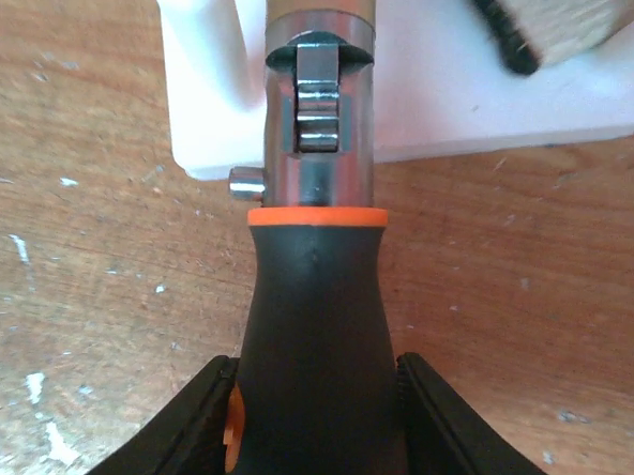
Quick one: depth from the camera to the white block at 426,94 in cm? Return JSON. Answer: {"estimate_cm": 12.9}
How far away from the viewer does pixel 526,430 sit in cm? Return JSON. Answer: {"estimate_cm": 13.9}
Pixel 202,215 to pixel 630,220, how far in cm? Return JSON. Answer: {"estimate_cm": 14.8}
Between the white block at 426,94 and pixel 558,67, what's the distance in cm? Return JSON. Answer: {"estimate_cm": 4.4}
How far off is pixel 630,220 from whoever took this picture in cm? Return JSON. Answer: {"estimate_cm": 14.5}
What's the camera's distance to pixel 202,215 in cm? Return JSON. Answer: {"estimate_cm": 13.7}
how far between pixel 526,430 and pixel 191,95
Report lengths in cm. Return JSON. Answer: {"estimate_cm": 15.3}
